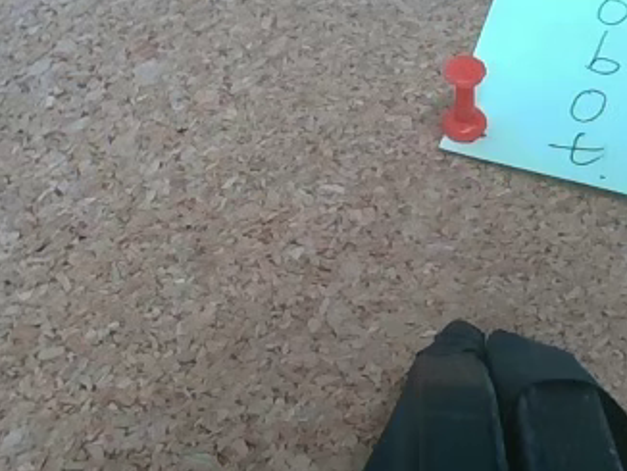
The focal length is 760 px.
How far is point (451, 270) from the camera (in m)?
0.115
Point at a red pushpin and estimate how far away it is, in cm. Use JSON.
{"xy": [464, 122], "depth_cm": 12.7}
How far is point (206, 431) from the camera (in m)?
0.098
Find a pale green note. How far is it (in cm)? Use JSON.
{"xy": [614, 49], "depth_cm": 14.4}
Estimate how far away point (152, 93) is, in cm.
12.7
